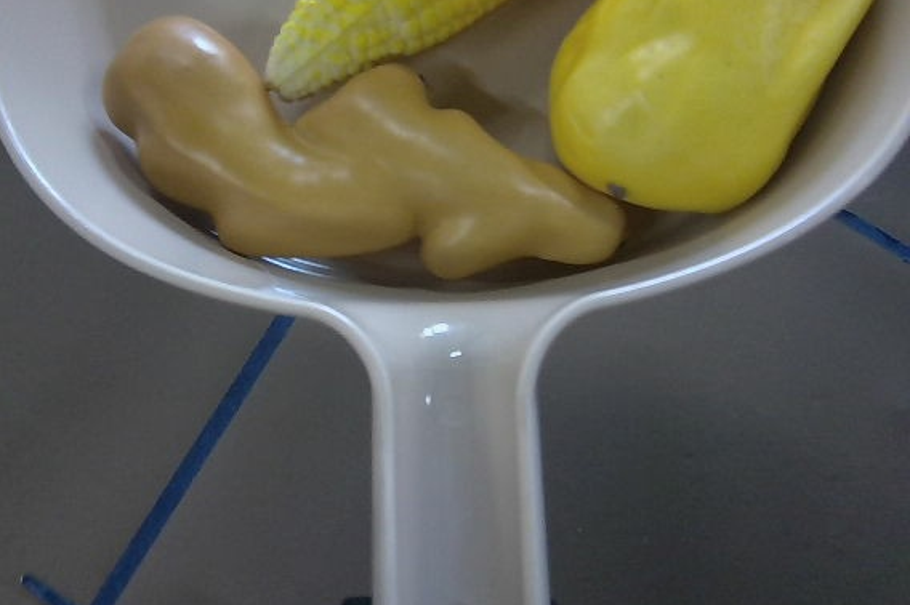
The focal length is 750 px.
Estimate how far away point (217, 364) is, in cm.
38.8
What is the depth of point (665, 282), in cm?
13.3
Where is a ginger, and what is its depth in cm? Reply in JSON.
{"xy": [377, 170], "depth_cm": 16.3}
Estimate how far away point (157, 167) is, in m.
0.167
